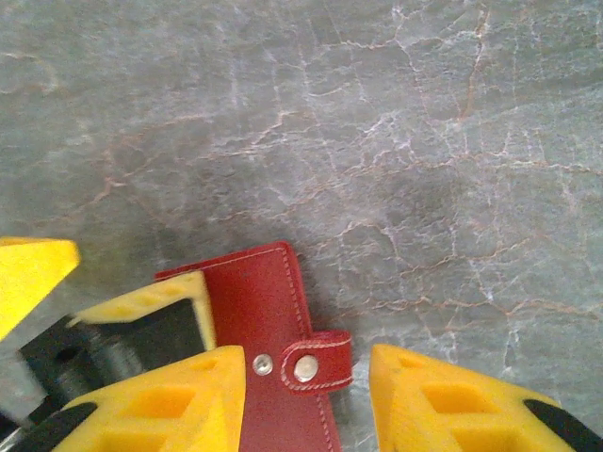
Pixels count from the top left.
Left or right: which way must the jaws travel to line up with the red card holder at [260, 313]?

left

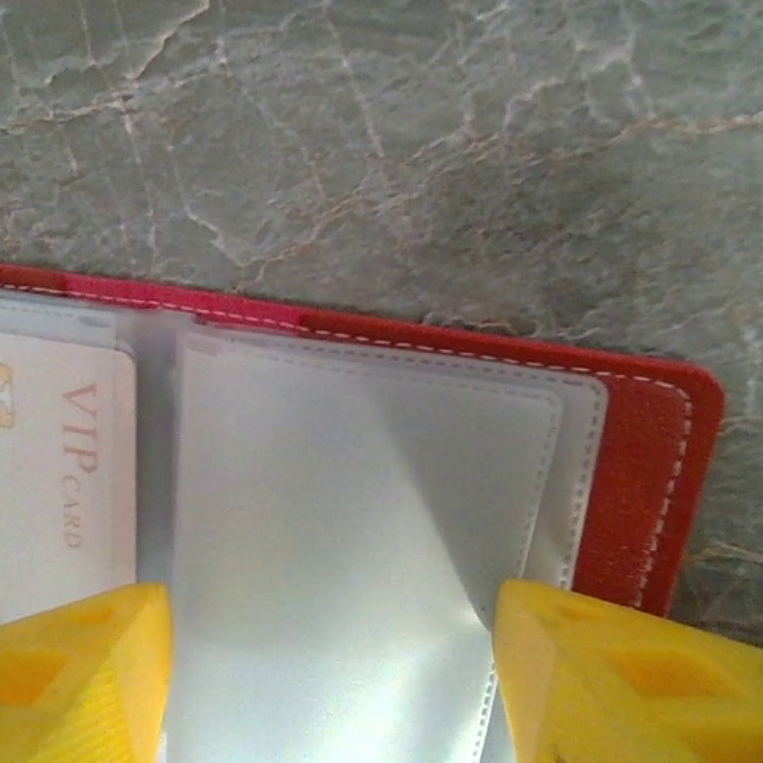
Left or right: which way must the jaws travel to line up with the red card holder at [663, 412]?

right

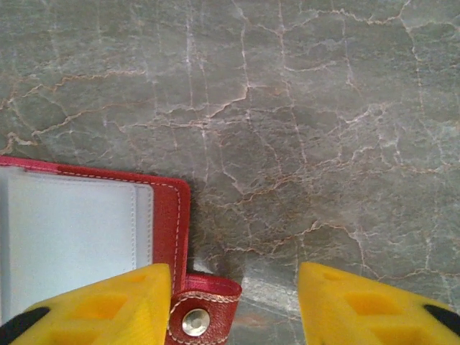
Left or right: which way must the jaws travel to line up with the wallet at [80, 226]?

left

